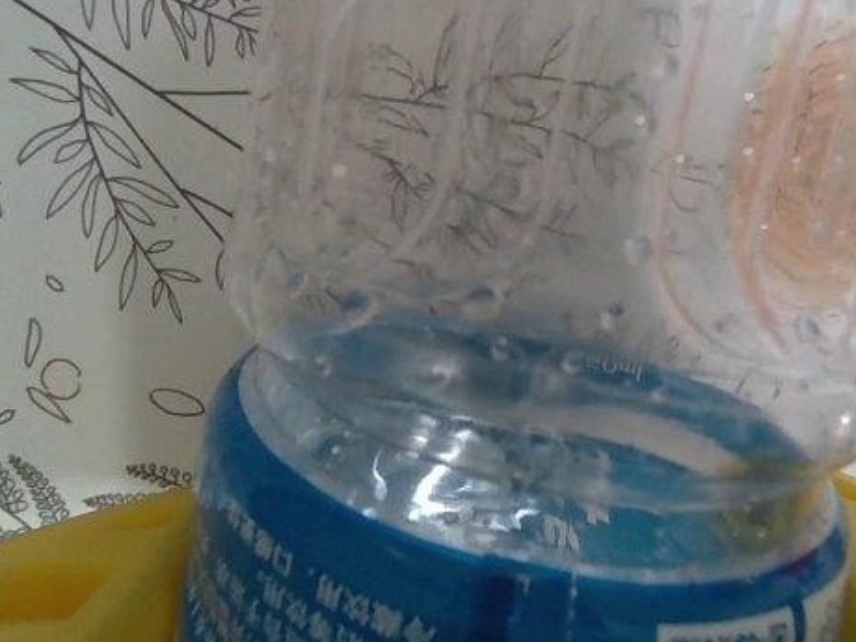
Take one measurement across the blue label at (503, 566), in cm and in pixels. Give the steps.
Real size ~ 6.4 cm
Endpoints: (197, 525), (837, 612)
Size in the image = sqrt((837 - 197)**2 + (612 - 525)**2) = 646 px
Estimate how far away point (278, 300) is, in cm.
10.4
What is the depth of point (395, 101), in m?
0.103
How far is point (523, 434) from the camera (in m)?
0.069
